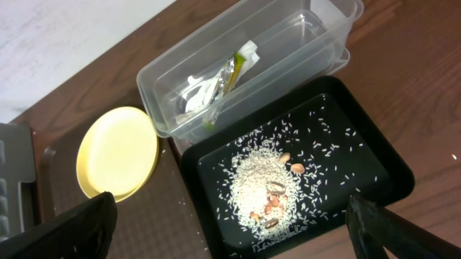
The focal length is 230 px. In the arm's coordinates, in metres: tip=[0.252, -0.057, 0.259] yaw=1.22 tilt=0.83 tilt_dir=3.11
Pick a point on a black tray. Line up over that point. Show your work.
Black tray: at (322, 100)
Going straight down, the gripper lands at: (289, 214)
Offset right in the image ≈ 0.062 m
Offset up in the image ≈ 0.165 m
Image right, in the arm's axes = (cos(yaw), sin(yaw)) = (cos(1.22), sin(1.22)) = (0.344, 0.939)
Image up, in the arm's axes = (-sin(yaw), cos(yaw)) = (-0.939, 0.344)
Move = offset right * image right + offset up * image up = 0.062 * (0.344, 0.939) + 0.165 * (-0.939, 0.344) = (-0.134, 0.115) m
Goal = tip + move = (0.252, -0.057) + (-0.134, 0.115) = (0.118, 0.058) m
Distance to move = sqrt((-0.134)^2 + 0.115^2) = 0.177 m
Lined up before the move (within 0.02 m)? 0.177 >= 0.02, so no
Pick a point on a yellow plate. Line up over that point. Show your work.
Yellow plate: at (119, 147)
Going straight down, the gripper lands at: (289, 214)
Offset right in the image ≈ -0.317 m
Offset up in the image ≈ 0.121 m
Image right, in the arm's axes = (cos(yaw), sin(yaw)) = (cos(1.22), sin(1.22)) = (0.344, 0.939)
Image up, in the arm's axes = (-sin(yaw), cos(yaw)) = (-0.939, 0.344)
Move = offset right * image right + offset up * image up = -0.317 * (0.344, 0.939) + 0.121 * (-0.939, 0.344) = (-0.223, -0.256) m
Goal = tip + move = (0.252, -0.057) + (-0.223, -0.256) = (0.029, -0.313) m
Distance to move = sqrt((-0.223)^2 + (-0.256)^2) = 0.340 m
Lined up before the move (within 0.02 m)? 0.340 >= 0.02, so no
